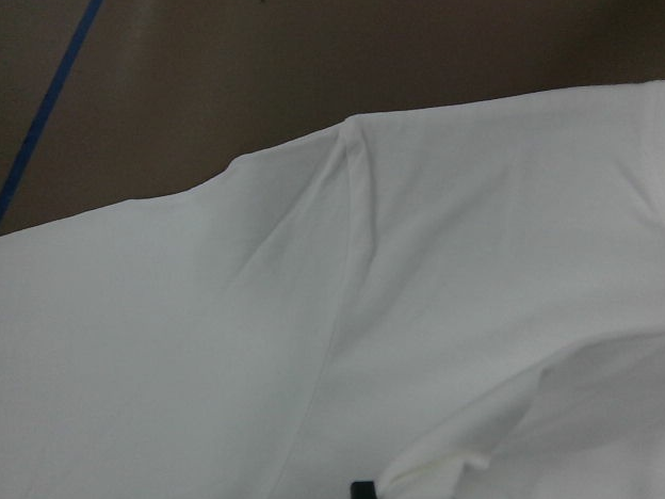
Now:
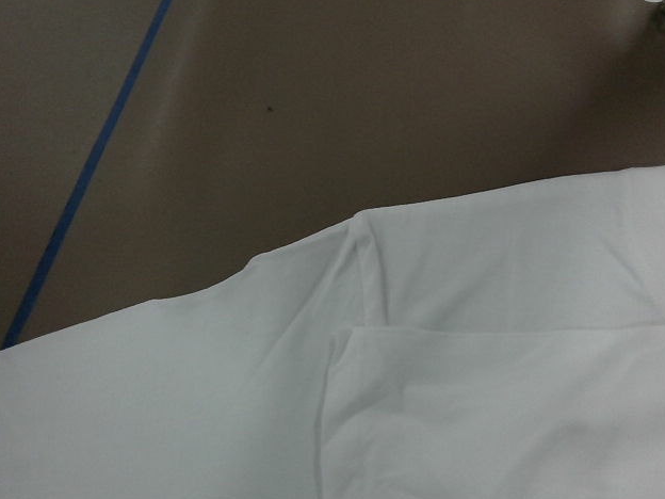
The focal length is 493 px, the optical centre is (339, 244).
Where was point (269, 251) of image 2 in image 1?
[252, 152]
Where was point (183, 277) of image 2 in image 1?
[163, 178]
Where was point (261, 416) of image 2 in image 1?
[236, 323]
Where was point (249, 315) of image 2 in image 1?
[229, 220]
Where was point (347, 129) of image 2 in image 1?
[347, 25]
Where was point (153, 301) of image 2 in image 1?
[131, 201]
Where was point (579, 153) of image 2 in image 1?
[602, 61]
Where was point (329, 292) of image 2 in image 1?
[314, 201]
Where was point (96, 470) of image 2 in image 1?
[69, 366]
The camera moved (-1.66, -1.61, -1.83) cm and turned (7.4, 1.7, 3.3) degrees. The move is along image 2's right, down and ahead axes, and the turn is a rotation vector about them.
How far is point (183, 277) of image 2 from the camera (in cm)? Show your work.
Match in image 1: (163, 178)
Lens distortion: small
With the camera's turn undone = (163, 178) rotated by (-7.4, -1.7, -3.3) degrees = (146, 252)
Parallax in x = 146 - 183 = -37 px
Pixels from centre = 146 - 339 = -193 px
Depth = (focal length × move right - pixels from centre × move ahead) / parallax = (493 × (-1.66) - (-193) × (-1.83)) / (-37) = (-818.38 - 353.19) / (-37) = -1171.57 / (-37) = 31.7 cm
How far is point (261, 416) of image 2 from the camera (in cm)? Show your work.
Match in image 1: (236, 323)
Lens distortion: small
With the camera's turn undone = (236, 323) rotated by (-7.4, -1.7, -3.3) degrees = (224, 397)
Parallax in x = 224 - 261 = -37 px
Pixels from centre = 224 - 339 = -115 px
Depth = (focal length × move right - pixels from centre × move ahead) / parallax = (493 × (-1.66) - (-115) × (-1.83)) / (-37) = (-818.38 - 210.45) / (-37) = -1028.83 / (-37) = 27.8 cm
